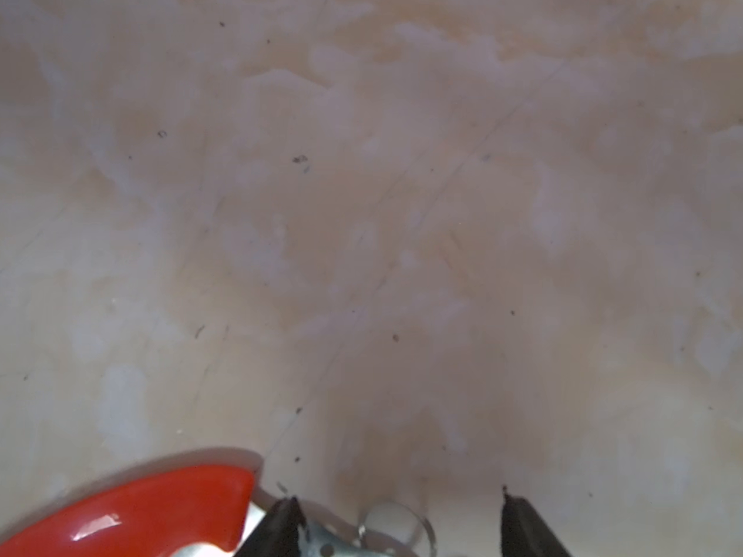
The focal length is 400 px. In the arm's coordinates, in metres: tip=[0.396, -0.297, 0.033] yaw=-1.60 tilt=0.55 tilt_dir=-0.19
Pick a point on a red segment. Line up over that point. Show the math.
Red segment: at (103, 553)
Where the gripper would land: (388, 488)
Gap right in the image ≈ -0.079 m
Gap up in the image ≈ -0.012 m
Image right, in the arm's axes = (cos(yaw), sin(yaw)) = (cos(-1.60), sin(-1.60)) = (-0.029, -1.000)
Image up, in the arm's axes = (-sin(yaw), cos(yaw)) = (1.000, -0.029)
Move = gap right * image right + gap up * image up = -0.079 * (-0.029, -1.000) + (-0.012) * (1.000, -0.029) = (-0.010, 0.079) m
Target = tip + move = (0.396, -0.297) + (-0.010, 0.079) = (0.386, -0.218) m
Distance to move = sqrt((-0.010)^2 + 0.079^2) = 0.080 m
Already lined up (within 0.02 m)? 0.080 >= 0.02, so no
